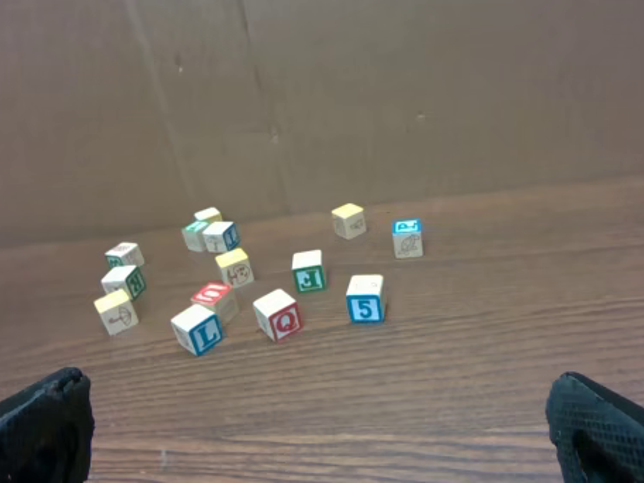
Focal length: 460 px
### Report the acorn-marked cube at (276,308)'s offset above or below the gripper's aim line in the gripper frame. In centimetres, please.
down: 15.9

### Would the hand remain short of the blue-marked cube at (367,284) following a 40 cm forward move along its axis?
No

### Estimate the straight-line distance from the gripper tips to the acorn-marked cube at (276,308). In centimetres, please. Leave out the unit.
31.0

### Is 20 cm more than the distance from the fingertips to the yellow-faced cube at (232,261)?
No

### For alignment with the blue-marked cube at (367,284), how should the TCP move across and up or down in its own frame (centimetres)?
right: 3.1; down: 14.3

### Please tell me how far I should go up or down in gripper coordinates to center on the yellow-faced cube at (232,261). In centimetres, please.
down: 16.5

